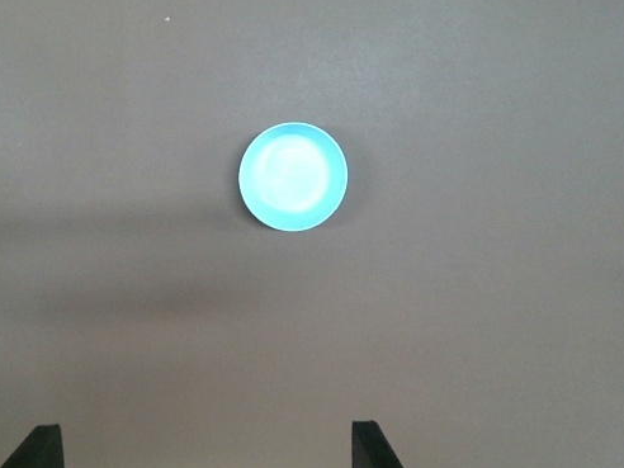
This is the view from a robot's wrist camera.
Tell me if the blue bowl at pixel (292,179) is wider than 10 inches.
no

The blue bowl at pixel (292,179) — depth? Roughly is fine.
0.58 metres

